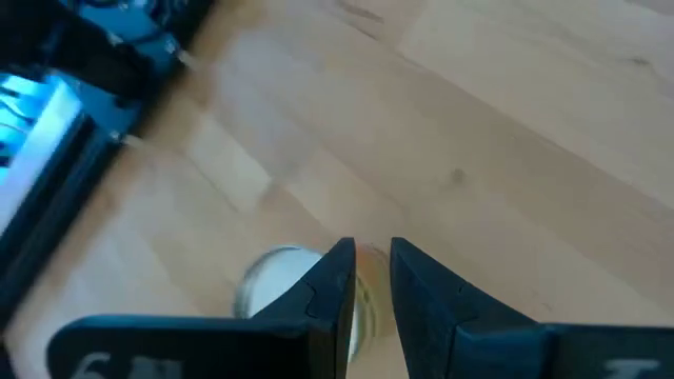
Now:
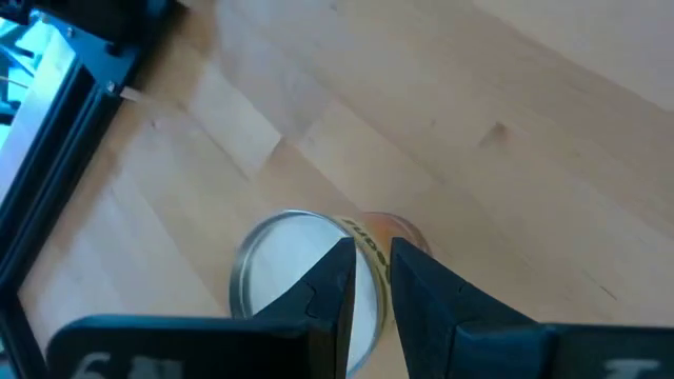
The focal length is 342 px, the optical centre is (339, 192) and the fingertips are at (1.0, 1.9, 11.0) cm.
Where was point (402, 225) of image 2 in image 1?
[380, 258]
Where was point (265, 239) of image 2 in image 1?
[263, 272]
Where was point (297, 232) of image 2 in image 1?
[290, 263]
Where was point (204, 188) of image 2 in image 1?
[200, 226]
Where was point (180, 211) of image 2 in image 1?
[176, 247]
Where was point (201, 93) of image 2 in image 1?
[199, 140]
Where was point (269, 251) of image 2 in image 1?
[266, 280]
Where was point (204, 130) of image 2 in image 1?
[201, 172]
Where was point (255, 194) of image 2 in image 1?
[247, 231]
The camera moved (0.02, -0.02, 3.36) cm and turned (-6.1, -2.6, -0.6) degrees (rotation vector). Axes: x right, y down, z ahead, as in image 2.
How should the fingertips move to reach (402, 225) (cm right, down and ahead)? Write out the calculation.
Match in image 1: (380, 258)
Lens distortion: small
Corrected for the turn = (380, 258) rotated by (6.1, 2.6, 0.6) degrees = (395, 222)
Shift in x = 395 - 402 = -7 px, too small to triangulate
Depth by eye ≈ 20.8 cm
Right of the camera = (x - centre x) · depth / focal length = (402 - 339) · 20.8 / 342 = 3.8 cm
Down from the camera = (y - centre y) · depth / focal length = (225 - 192) · 20.8 / 342 = 2.0 cm
From the fingertips = (right, down, depth) - fingertips = (3.8, 2.0, 20.8) - (1.0, 1.9, 11.0) = (2.8, 0.1, 9.8) cm
Between the fingers? no
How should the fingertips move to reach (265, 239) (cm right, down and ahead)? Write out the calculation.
Match in image 1: (263, 272)
Lens distortion: small, but the point shifts too little to triangulate reliably
Depth by eye ≈ 15.4 cm
Right of the camera = (x - centre x) · depth / focal length = (265 - 339) · 15.4 / 342 = -3.3 cm
Down from the camera = (y - centre y) · depth / focal length = (239 - 192) · 15.4 / 342 = 2.1 cm
From the fingertips = (right, down, depth) - fingertips = (-3.3, 2.1, 15.4) - (1.0, 1.9, 11.0) = (-4.3, 0.2, 4.4) cm
Between the fingers? no
